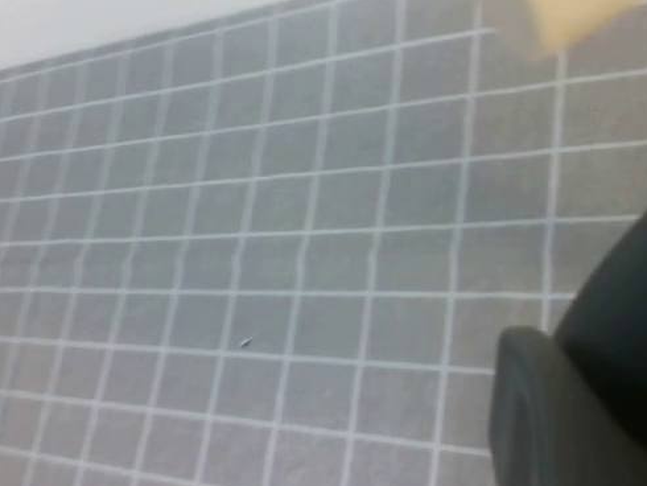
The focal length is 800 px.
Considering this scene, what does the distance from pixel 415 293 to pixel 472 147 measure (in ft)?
0.29

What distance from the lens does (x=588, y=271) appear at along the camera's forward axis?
0.39 meters

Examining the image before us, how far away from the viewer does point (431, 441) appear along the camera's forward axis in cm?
40.5

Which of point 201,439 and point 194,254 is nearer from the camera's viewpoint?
point 201,439

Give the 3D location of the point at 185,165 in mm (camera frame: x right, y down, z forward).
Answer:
(-98, -55, 562)

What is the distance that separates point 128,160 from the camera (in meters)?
0.60

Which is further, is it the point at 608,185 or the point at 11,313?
the point at 11,313

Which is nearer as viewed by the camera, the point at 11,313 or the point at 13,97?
the point at 11,313

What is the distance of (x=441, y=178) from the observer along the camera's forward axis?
45.2 centimetres

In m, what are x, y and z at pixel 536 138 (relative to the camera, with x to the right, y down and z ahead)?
(0.113, -0.056, 0.431)

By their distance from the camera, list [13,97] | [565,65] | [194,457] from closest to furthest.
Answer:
[565,65] → [194,457] → [13,97]

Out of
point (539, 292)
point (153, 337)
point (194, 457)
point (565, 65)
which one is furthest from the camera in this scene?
point (153, 337)

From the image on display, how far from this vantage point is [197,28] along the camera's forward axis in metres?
0.60

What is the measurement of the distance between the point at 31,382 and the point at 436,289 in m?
0.32

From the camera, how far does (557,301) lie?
39.6 cm

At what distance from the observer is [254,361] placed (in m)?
0.48

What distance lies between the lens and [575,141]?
16.54 inches

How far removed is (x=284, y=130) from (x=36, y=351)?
247mm

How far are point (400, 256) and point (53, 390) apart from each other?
274 millimetres

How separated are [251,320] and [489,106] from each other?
0.19 metres

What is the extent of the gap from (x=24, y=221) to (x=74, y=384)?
164 millimetres

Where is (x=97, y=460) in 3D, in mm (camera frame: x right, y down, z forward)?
(-147, 141, 513)

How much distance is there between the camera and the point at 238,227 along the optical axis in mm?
517
